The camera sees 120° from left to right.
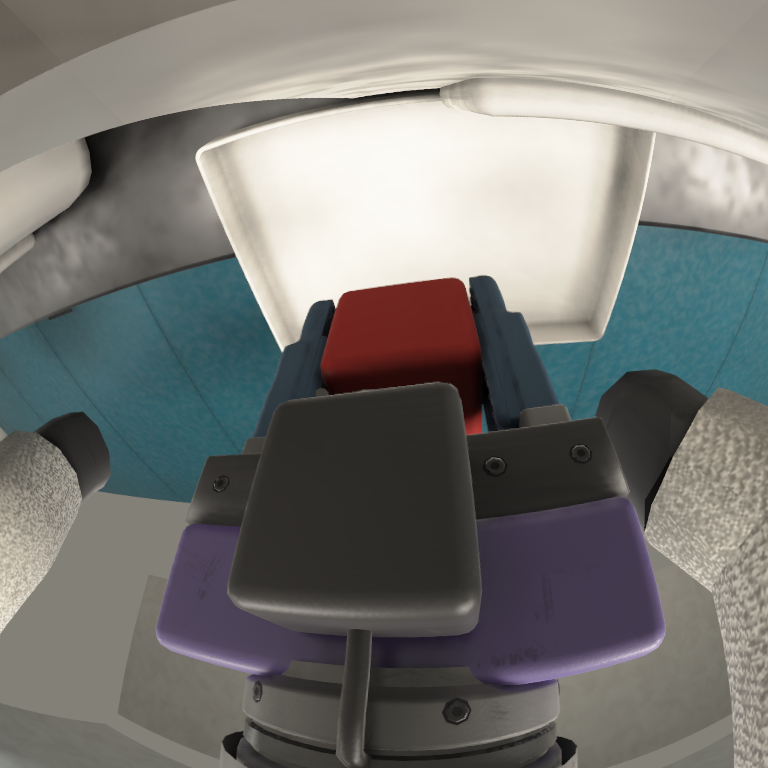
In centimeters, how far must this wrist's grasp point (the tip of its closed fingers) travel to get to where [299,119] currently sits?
16.1

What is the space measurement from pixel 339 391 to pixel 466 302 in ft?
0.18

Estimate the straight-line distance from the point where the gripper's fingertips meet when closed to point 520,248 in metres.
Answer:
0.21

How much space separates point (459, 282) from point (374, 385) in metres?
0.05

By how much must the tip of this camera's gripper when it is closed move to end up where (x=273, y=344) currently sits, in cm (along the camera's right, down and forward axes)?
(-49.9, -14.5, 141.4)

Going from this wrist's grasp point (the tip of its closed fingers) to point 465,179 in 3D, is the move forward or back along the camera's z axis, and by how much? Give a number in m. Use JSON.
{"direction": "forward", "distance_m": 0.097}

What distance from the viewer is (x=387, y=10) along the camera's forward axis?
15 millimetres

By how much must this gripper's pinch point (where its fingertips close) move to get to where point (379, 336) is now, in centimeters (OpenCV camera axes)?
(-1.1, 1.5, -3.8)

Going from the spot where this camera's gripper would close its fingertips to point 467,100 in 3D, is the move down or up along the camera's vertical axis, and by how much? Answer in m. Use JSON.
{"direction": "up", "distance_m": 0.076}

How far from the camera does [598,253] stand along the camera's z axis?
29.3 cm

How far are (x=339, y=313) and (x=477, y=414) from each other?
0.06m

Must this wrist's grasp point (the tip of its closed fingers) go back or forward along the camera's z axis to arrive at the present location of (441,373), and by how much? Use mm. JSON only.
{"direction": "back", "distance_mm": 44}

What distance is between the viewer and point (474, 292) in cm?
13.1

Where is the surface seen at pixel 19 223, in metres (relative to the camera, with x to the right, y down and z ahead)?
(-0.277, -0.122, 0.159)

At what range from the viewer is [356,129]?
223mm

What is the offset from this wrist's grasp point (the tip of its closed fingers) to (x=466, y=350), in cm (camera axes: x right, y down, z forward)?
(1.5, 2.0, -4.9)

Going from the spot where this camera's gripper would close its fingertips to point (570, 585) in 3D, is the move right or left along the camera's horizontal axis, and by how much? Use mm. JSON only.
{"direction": "right", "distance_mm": 20}

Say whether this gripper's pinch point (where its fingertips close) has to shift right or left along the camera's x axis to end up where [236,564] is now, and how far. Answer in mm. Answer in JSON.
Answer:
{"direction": "left", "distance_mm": 28}

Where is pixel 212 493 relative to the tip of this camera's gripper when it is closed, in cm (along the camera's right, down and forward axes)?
(-4.9, 5.5, -7.9)

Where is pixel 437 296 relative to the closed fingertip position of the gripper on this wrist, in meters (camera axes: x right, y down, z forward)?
(0.010, -0.002, -0.026)
